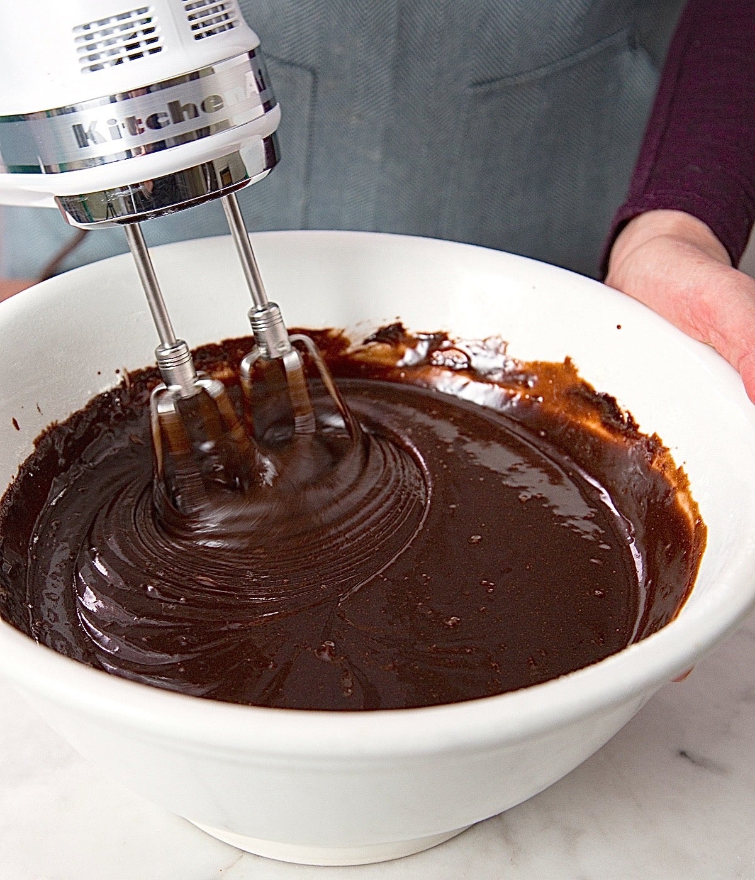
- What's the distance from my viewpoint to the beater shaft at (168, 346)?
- about 609 millimeters
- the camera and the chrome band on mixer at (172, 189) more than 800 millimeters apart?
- no
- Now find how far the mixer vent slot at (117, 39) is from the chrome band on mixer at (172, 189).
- about 60 millimeters
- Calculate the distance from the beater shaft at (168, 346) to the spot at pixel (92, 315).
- about 113 millimeters
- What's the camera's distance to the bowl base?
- about 514 millimeters
